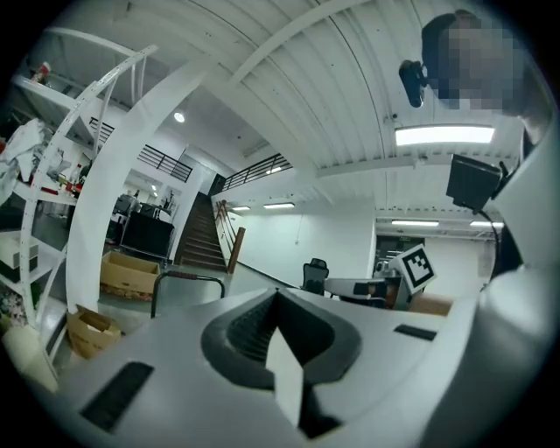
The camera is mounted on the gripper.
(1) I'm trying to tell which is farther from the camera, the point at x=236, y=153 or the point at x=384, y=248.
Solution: The point at x=236, y=153.
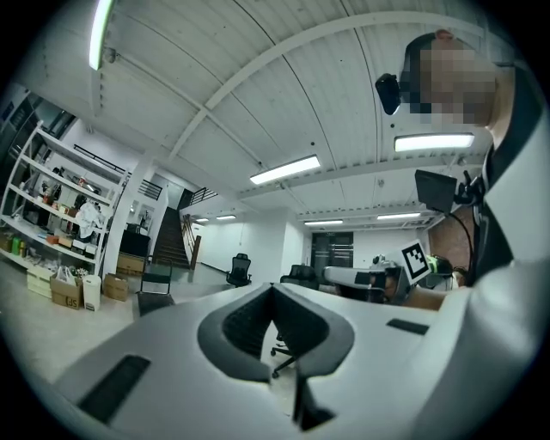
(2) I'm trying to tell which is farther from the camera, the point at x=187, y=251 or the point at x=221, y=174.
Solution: The point at x=187, y=251.
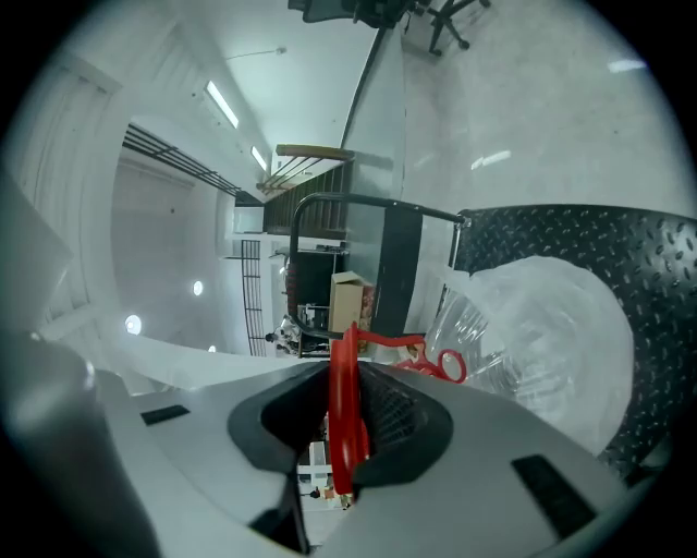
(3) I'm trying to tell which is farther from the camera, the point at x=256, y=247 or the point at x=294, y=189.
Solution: The point at x=256, y=247.
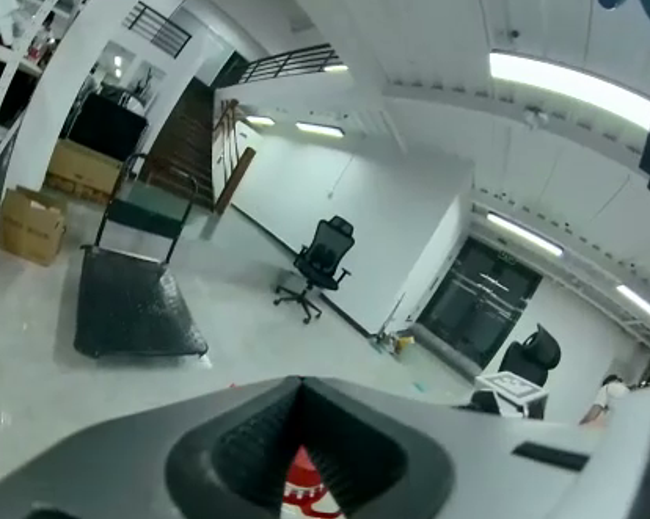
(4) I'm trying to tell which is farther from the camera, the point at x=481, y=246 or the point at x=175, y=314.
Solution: The point at x=481, y=246.
